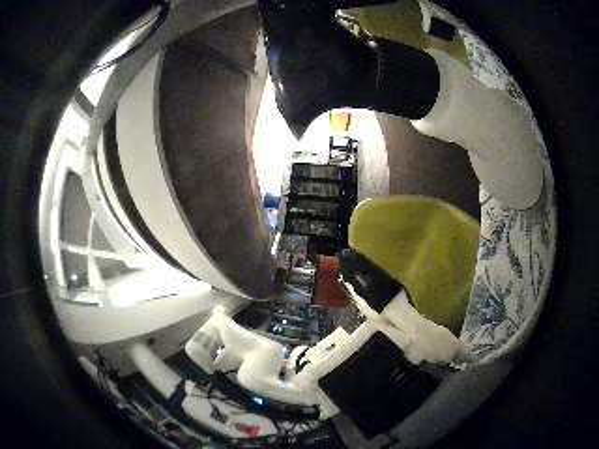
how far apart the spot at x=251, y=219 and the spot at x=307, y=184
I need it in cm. 182.5 centimetres
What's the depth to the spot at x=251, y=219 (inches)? 119.3 inches
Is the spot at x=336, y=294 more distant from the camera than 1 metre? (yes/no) yes
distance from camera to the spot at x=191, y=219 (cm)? 151.8 centimetres
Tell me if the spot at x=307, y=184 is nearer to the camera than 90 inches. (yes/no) no
